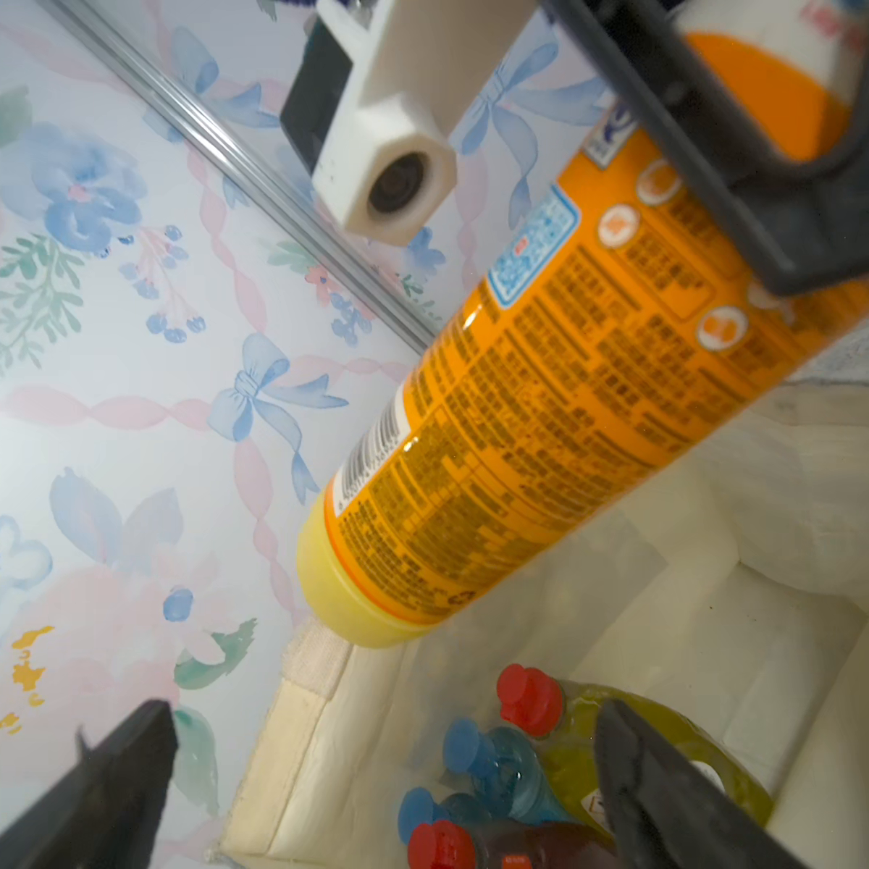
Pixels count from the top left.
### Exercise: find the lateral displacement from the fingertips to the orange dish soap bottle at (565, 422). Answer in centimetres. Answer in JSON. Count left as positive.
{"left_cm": -3.4}

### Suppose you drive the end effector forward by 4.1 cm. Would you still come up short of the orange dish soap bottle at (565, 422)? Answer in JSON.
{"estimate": false}

